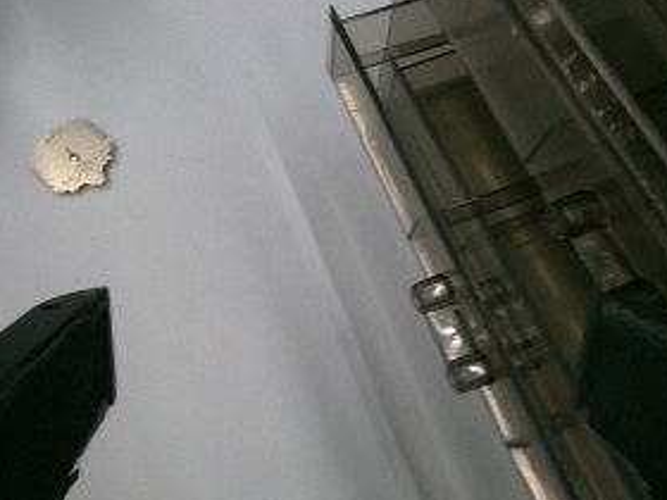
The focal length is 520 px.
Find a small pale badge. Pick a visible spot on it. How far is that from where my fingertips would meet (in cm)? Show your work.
Where the fingertips would meet: at (330, 309), depth ≈ 11.2 cm
Small pale badge: at (70, 155), depth ≈ 24.0 cm
Ahead = object depth − fingertip depth = 24.0 − 11.2 = 12.8 cm
Right of the fingertips ≈ -11.1 cm
Down from the fingertips ≈ -6.2 cm
Distance = √(ahead² + right² + down²) = √(12.8² + (-11.1)² + (-6.2)²) = 18.0 cm
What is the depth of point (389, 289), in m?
0.211
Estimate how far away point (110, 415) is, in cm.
20.2
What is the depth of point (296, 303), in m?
0.212
